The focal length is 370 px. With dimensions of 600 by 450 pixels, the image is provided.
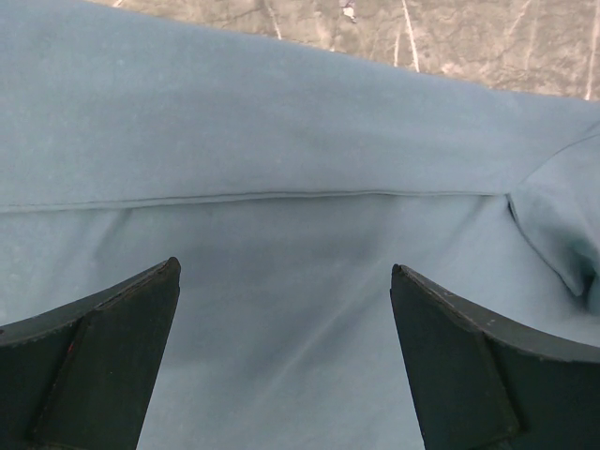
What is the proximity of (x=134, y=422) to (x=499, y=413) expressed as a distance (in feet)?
0.330

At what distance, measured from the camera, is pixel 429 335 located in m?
0.105

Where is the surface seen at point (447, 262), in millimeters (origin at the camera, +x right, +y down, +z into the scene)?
(112, 26, 275)

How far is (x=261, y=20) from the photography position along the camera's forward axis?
0.223 m

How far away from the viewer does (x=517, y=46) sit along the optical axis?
29.6cm

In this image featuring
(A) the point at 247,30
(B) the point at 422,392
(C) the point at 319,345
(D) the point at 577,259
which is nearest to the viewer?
(B) the point at 422,392

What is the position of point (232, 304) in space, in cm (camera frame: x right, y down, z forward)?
(-4.0, 4.6, 22.1)

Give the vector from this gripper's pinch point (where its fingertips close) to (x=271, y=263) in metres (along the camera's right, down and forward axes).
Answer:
(-0.011, 0.005, 0.079)

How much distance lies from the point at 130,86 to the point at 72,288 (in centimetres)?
11.3

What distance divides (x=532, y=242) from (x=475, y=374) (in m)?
0.276

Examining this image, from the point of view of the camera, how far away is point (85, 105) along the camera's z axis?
0.192m

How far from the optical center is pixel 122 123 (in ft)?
0.650

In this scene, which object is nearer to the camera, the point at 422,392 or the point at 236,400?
the point at 422,392

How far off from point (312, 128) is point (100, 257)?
146 millimetres

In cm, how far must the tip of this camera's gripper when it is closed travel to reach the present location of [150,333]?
5.5

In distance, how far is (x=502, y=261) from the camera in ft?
0.965

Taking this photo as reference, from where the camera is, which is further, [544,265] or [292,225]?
[544,265]

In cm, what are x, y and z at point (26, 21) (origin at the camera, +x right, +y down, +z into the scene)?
(-13.6, -10.3, 18.2)

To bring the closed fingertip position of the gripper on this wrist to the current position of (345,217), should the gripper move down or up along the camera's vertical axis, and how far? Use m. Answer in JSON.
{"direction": "up", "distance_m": 0.024}

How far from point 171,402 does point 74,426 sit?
142 millimetres

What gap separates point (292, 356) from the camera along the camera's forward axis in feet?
0.768

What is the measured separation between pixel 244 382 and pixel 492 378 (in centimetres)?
18.1

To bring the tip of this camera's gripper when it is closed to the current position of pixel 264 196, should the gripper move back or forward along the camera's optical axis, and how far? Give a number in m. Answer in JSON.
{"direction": "forward", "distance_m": 0.077}

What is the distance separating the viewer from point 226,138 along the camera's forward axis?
0.217 metres

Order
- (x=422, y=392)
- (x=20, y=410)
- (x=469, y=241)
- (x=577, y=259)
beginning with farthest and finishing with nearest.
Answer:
1. (x=577, y=259)
2. (x=469, y=241)
3. (x=422, y=392)
4. (x=20, y=410)

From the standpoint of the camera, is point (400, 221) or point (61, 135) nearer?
point (61, 135)

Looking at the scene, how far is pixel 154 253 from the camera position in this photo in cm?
20.5
